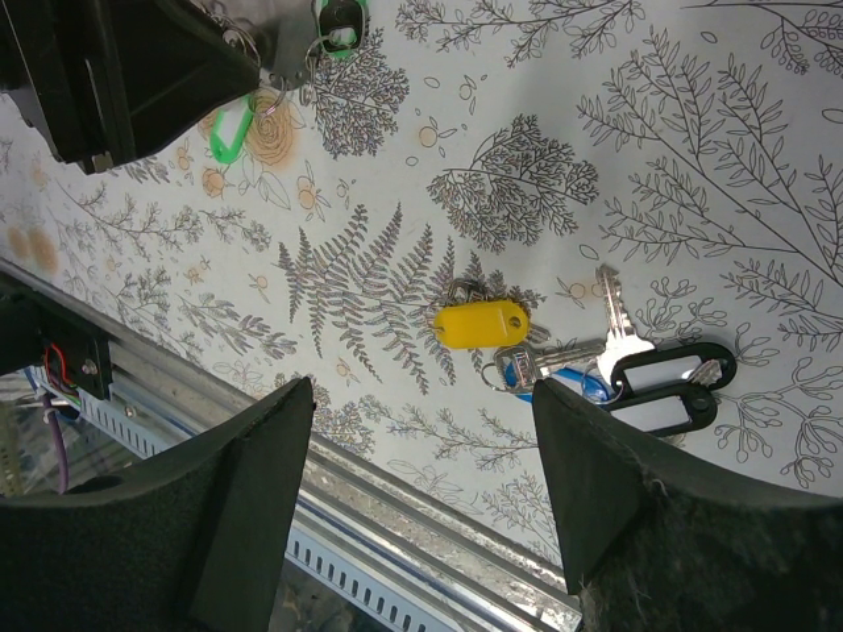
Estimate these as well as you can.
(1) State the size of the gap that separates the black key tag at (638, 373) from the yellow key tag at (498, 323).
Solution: Approximately 0.040 m.
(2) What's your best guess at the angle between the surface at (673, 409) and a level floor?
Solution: Approximately 4°.
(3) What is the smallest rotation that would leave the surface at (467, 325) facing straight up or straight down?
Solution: Approximately 1°.
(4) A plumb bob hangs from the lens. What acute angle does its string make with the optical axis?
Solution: Approximately 36°.
